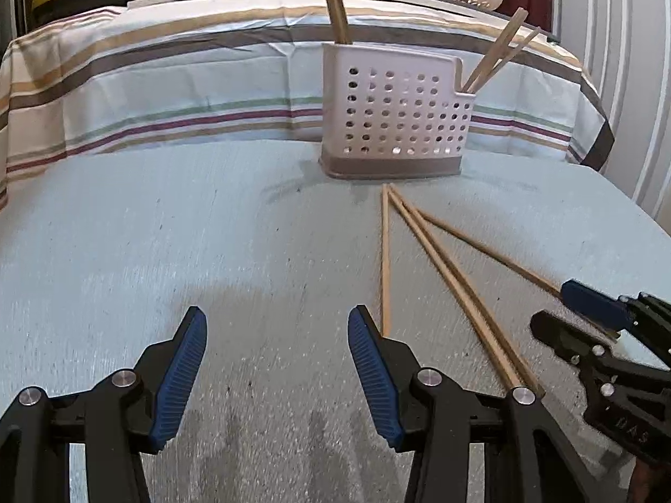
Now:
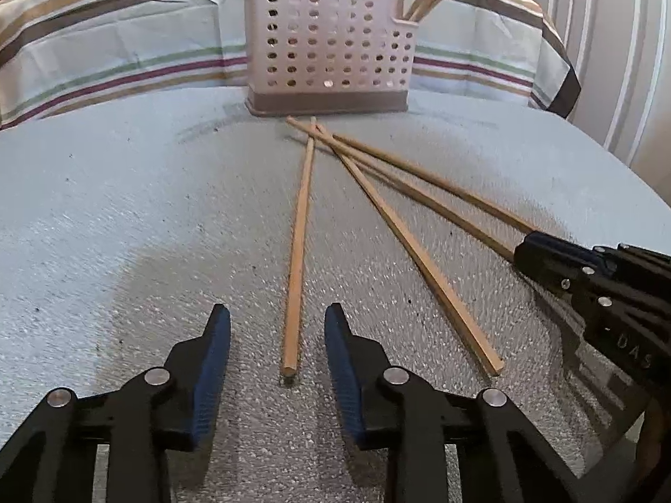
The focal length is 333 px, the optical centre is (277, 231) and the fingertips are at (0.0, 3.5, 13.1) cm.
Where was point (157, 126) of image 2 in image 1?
[241, 179]
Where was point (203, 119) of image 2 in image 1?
[284, 177]
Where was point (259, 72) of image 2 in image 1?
[338, 138]
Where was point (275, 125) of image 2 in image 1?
[350, 189]
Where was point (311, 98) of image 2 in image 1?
[381, 164]
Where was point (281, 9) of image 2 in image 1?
[360, 82]
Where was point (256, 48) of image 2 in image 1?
[336, 116]
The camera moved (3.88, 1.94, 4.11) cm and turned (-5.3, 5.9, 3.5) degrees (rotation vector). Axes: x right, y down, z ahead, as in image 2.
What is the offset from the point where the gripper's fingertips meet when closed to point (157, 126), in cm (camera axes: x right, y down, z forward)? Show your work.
Same point in image 1: (241, 179)
Lens distortion: too large to triangulate
Depth ≈ 30.0 cm
Right of the camera ≈ -11.8 cm
Down from the camera ≈ -10.3 cm
Offset = (right, down, depth) − fingertips = (-11.8, -10.3, 30.0) − (0.0, 3.5, 13.1) = (-11.8, -13.8, 16.9) cm
Between the fingers? no
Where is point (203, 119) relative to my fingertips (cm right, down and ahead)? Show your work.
Same point in image 1: (284, 177)
Lens distortion: too large to triangulate
Depth ≈ 31.1 cm
Right of the camera ≈ -7.3 cm
Down from the camera ≈ -11.1 cm
Offset = (right, down, depth) − fingertips = (-7.3, -11.1, 31.1) − (0.0, 3.5, 13.1) = (-7.3, -14.6, 18.0) cm
Between the fingers? no
